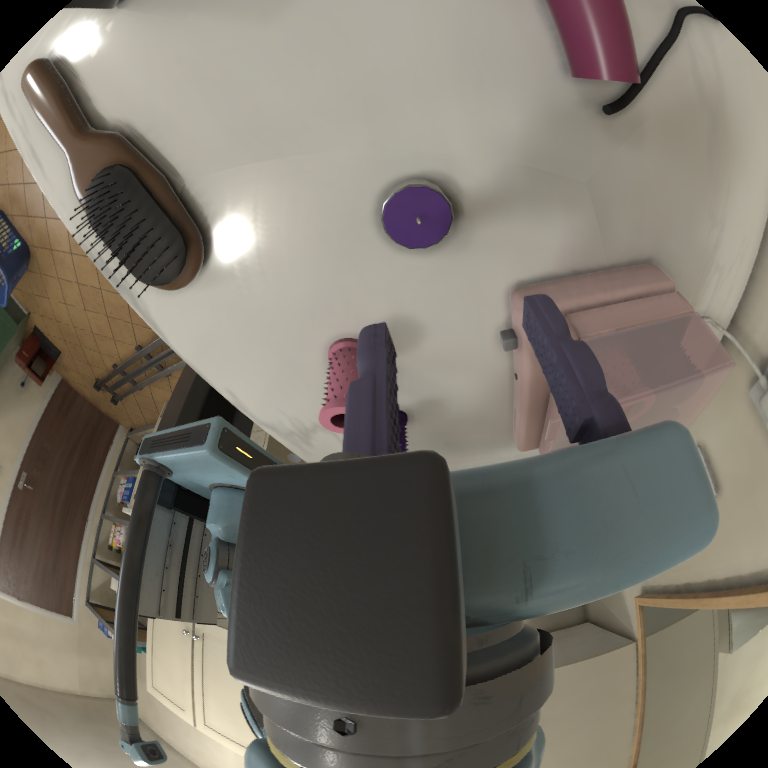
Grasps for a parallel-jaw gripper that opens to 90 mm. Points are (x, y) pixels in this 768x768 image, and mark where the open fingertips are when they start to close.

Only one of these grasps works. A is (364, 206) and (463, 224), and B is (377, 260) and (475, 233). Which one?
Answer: A

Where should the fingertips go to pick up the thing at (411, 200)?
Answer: [[363, 229], [467, 198]]

